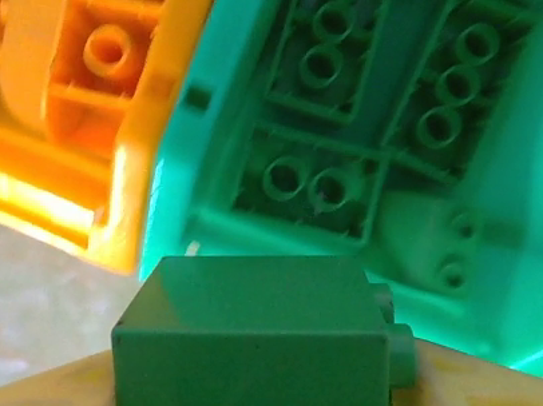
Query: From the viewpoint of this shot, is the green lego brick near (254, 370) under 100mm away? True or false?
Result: True.
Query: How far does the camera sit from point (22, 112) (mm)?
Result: 162
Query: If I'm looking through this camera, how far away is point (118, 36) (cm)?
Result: 15.5
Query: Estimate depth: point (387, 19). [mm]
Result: 186
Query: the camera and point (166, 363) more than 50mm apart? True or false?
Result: True.
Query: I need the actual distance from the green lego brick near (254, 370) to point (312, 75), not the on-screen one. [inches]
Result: 4.9
